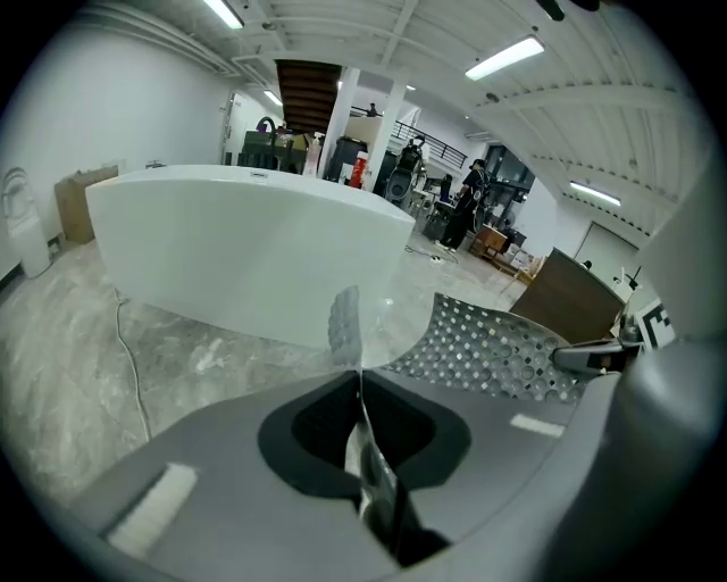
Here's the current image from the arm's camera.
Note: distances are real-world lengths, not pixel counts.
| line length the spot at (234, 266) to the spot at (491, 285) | 115.5 inches |
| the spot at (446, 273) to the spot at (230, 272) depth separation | 58.1 inches |
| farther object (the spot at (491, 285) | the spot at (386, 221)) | the spot at (491, 285) |
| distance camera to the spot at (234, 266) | 17.2 inches |
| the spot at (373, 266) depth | 18.8 inches |
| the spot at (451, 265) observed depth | 89.6 inches |
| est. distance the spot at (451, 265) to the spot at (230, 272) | 99.4 inches |
